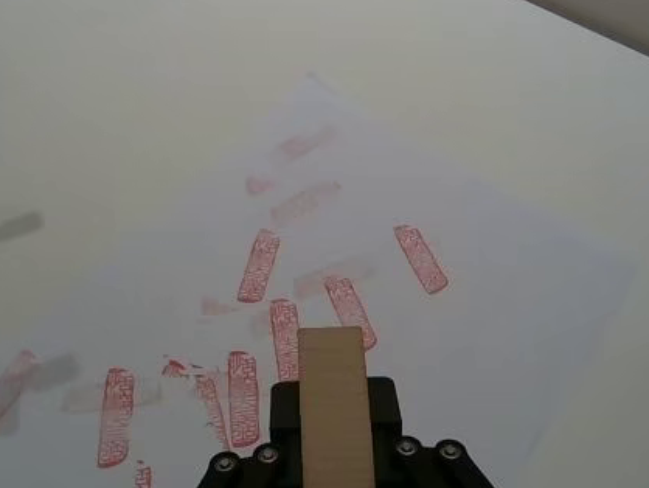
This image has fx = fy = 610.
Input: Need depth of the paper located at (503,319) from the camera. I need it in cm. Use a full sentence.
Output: The range from the camera to the paper located at (503,319) is 27.5 cm.
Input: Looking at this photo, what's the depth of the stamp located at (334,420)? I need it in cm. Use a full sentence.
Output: The stamp located at (334,420) lies at roughly 15.1 cm from the camera.
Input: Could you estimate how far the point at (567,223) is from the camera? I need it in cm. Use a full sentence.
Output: In this image, the depth of the point at (567,223) is roughly 29.7 cm.
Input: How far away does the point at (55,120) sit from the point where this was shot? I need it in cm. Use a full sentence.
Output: The camera is separated from the point at (55,120) by 34.6 cm.
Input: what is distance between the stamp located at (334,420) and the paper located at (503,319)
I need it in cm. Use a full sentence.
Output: As the crow flies, the stamp located at (334,420) to the paper located at (503,319) is 14.7 cm.
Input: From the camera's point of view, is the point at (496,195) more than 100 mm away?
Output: Yes.
